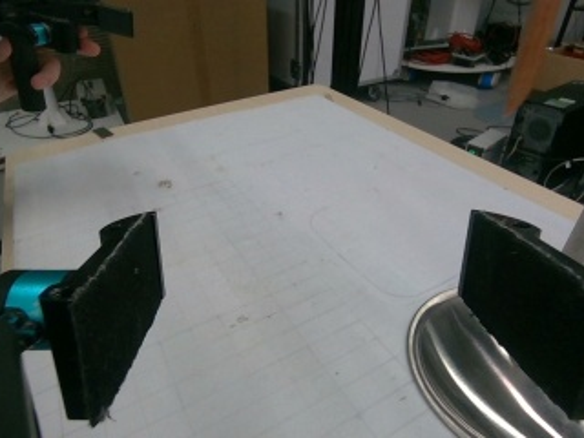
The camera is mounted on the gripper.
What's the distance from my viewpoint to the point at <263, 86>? 2.248 metres
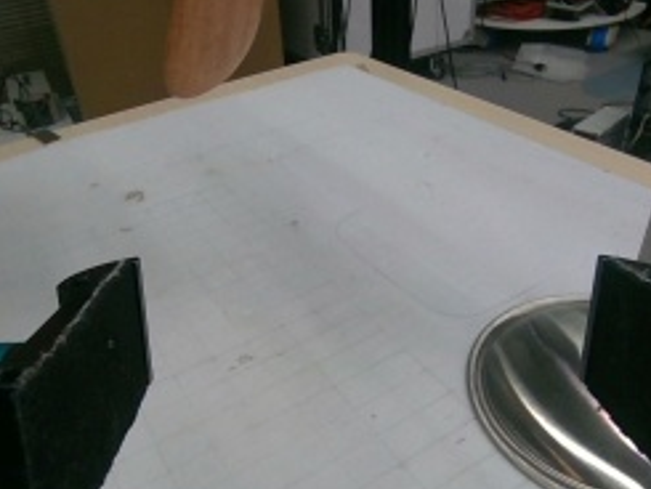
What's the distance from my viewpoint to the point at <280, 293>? 0.380 metres
